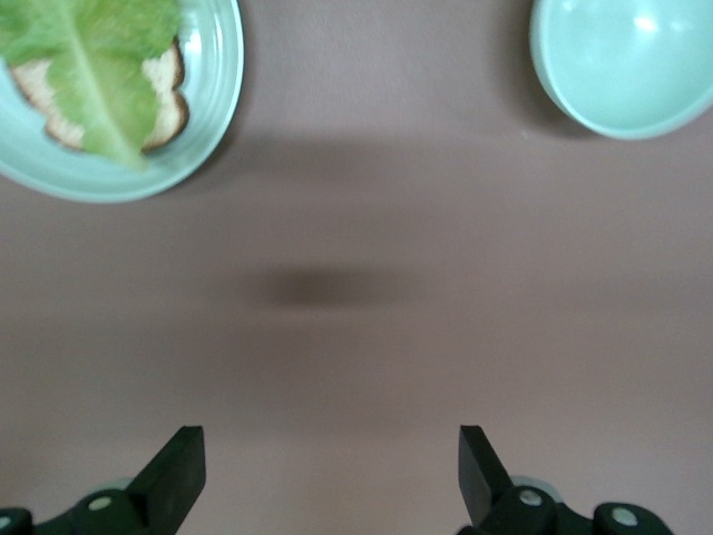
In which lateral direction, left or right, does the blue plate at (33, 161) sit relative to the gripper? Left.
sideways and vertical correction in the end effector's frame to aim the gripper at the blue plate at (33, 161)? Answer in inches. 8.1 inches left, then 4.9 inches up.
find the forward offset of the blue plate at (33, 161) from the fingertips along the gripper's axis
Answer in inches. 5.2 inches.
